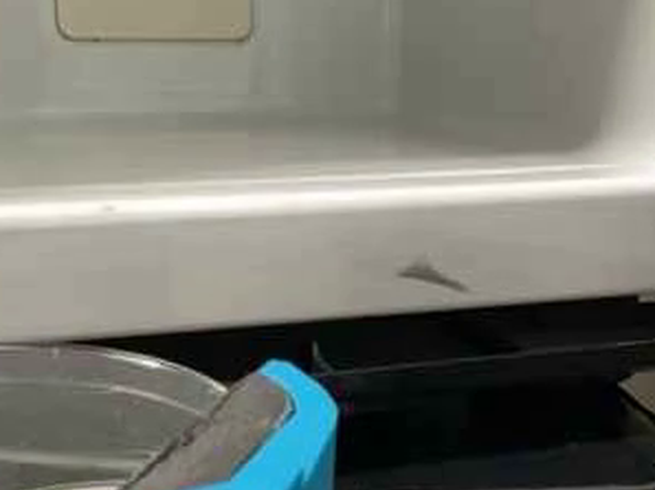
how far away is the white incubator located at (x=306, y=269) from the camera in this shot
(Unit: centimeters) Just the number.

25.7

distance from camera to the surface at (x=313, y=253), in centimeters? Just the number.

25.7

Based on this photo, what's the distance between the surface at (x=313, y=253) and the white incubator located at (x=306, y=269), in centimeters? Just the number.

0.4

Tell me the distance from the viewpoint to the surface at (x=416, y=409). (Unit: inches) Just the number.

11.5

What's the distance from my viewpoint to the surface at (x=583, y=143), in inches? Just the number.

14.1

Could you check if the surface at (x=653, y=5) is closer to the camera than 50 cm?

Yes.

